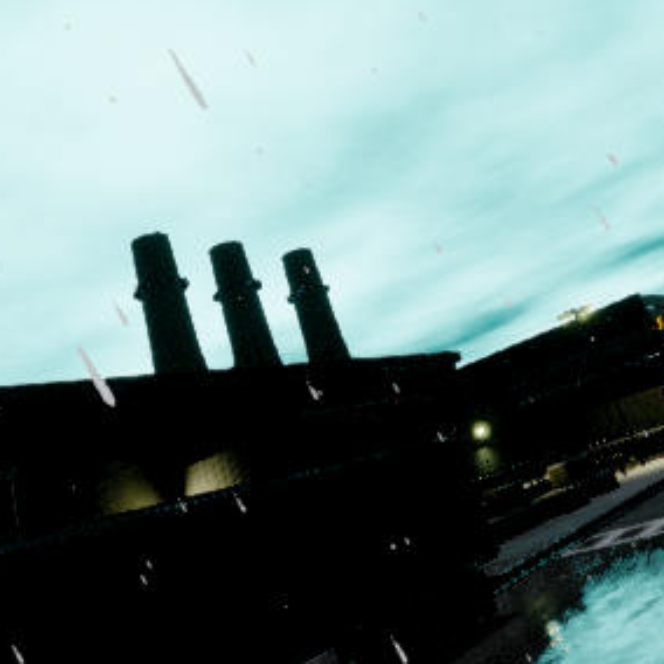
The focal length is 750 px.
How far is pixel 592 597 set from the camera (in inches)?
674

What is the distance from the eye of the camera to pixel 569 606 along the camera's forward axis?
16954 millimetres

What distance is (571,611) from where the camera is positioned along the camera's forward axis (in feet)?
54.0

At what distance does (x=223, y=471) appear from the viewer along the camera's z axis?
1230 inches

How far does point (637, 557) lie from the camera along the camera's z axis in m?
20.0
